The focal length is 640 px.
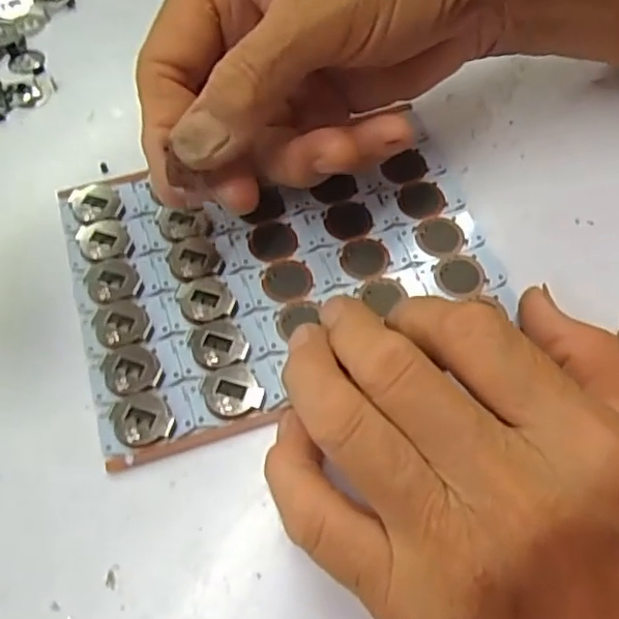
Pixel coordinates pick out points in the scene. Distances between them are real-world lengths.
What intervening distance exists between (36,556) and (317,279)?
127 millimetres

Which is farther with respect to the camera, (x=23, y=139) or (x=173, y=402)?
(x=23, y=139)

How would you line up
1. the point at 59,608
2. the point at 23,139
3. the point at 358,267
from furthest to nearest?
the point at 23,139 > the point at 358,267 > the point at 59,608

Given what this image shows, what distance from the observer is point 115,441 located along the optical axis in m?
0.20

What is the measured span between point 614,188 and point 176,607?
8.70 inches

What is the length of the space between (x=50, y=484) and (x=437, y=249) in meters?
0.16

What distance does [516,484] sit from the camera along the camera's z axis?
151mm

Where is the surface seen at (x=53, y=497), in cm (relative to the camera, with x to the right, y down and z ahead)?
(-8.0, 5.9, 20.0)

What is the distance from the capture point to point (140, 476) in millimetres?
203

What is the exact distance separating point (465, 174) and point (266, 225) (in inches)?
3.29

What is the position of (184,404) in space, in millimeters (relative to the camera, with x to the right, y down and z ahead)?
(-41, 31, 212)

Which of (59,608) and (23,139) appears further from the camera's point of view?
(23,139)

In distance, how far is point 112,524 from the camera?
0.20 meters

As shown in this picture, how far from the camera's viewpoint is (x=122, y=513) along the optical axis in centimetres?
19.7

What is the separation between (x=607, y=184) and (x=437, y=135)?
0.07 metres

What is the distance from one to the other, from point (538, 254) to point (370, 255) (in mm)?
63

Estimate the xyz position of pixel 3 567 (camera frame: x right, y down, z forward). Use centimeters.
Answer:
(-9.1, 7.7, 19.0)

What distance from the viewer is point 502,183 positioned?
25.7 centimetres

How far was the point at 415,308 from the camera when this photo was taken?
19.5 cm

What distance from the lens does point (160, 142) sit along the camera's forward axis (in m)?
0.21

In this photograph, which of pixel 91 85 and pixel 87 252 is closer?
pixel 87 252

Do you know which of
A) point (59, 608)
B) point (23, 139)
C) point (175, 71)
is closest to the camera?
point (59, 608)

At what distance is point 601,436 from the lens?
152 millimetres
